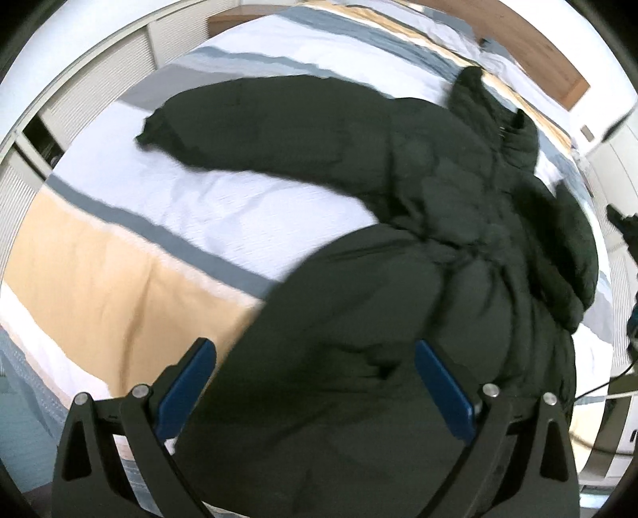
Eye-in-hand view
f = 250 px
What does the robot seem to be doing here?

It seems to be handling or folding a padded coat laid out on a bed.

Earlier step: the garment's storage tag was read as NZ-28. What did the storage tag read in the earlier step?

NZ-28

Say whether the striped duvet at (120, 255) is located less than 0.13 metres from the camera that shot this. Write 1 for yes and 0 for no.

0

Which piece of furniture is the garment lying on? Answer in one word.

Bed

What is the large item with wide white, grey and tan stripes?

A striped bed cover

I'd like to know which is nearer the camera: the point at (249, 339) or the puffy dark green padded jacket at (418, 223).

The closer one is the point at (249, 339).

